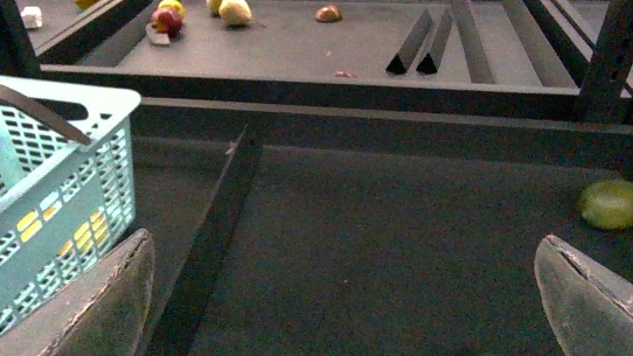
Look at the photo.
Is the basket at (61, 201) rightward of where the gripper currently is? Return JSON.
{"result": false}
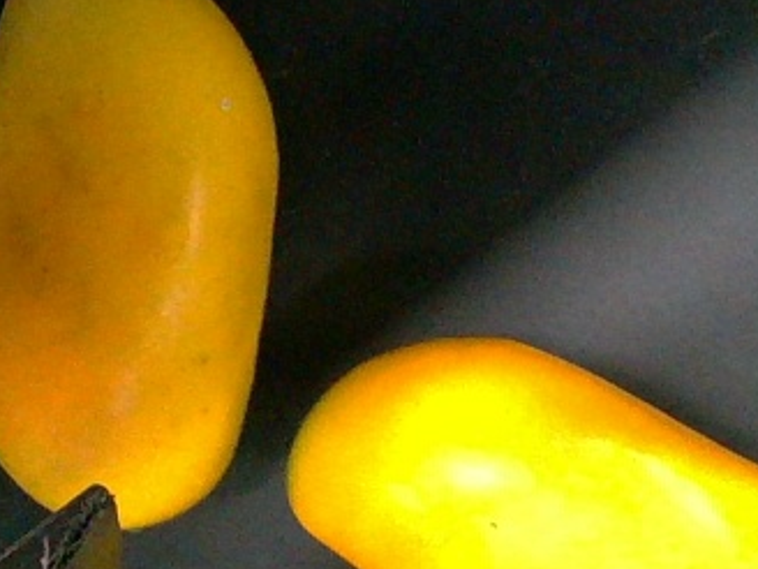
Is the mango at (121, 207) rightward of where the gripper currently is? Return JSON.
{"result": false}
